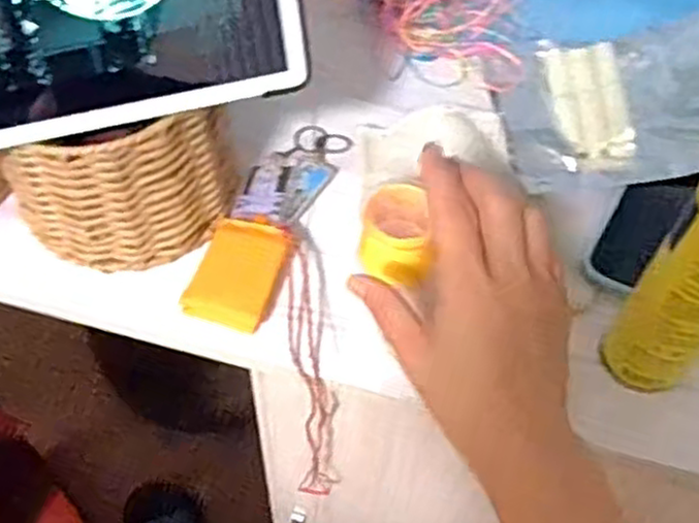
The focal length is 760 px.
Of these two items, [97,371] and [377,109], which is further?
[97,371]

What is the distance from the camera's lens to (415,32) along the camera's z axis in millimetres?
592

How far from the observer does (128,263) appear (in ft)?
1.513

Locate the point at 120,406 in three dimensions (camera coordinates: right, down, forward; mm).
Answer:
(-354, 223, 1119)

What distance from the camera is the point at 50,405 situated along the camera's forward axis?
1.050 meters

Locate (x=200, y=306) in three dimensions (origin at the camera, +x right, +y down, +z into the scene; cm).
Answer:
(-8.9, 2.7, 43.8)

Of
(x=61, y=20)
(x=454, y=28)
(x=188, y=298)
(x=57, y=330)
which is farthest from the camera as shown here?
(x=57, y=330)

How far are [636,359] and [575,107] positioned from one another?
7.68 inches

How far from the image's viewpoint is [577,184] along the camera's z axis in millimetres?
505

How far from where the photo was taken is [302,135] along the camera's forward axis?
1.761 ft

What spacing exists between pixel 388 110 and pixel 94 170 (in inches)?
9.35

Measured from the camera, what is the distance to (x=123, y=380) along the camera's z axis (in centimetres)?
111.8

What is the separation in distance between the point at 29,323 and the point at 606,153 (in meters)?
0.792

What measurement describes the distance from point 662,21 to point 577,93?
109 millimetres

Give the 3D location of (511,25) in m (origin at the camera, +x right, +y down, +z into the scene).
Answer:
(0.119, -0.180, 0.597)

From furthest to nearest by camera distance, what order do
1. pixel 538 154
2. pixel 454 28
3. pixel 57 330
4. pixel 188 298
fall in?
pixel 57 330 → pixel 454 28 → pixel 538 154 → pixel 188 298

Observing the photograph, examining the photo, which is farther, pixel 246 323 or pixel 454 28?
pixel 454 28

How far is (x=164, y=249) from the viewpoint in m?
0.465

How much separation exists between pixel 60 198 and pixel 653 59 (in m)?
0.419

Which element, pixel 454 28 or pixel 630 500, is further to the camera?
pixel 454 28

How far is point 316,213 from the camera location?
0.497 meters

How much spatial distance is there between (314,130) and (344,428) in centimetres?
35.6

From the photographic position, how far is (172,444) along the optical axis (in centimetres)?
114.6
